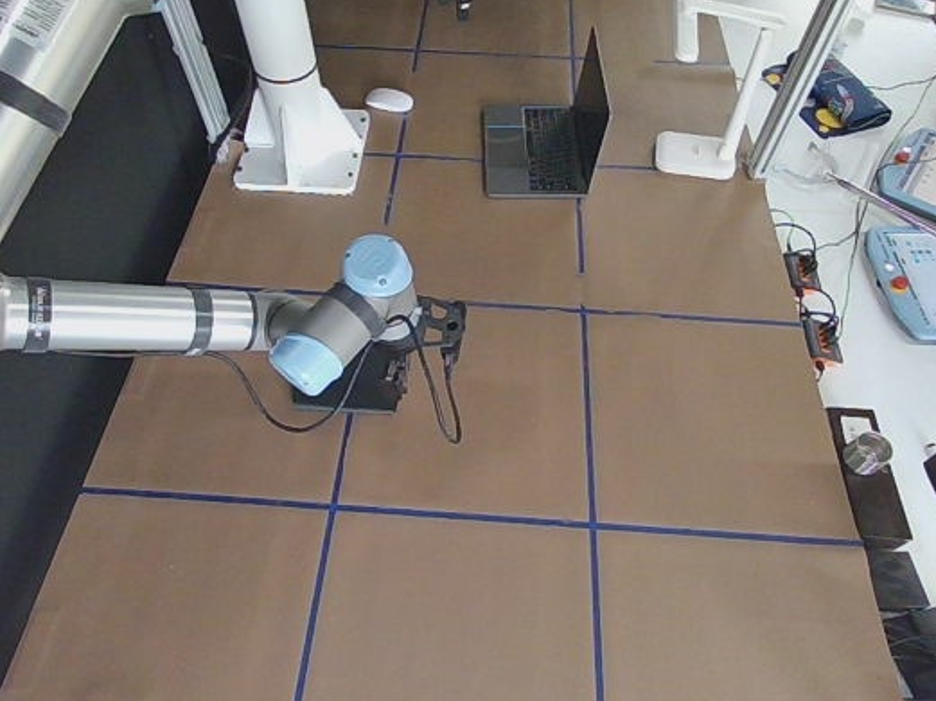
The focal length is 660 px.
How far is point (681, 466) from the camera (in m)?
1.06
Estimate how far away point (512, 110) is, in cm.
156.4
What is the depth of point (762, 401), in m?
1.13
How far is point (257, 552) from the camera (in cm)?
98.3
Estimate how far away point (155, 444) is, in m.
1.08
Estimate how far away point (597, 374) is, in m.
1.16
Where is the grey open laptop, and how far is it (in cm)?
(541, 151), 147.4 cm
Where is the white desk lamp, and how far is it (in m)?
(685, 153), 1.454 m
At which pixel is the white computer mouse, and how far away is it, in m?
(390, 99), 1.561 m
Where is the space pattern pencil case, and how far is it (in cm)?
(838, 99), 172.7 cm
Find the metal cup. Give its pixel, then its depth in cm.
(866, 453), 108.1 cm
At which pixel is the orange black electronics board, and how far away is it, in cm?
(820, 333), 128.9 cm
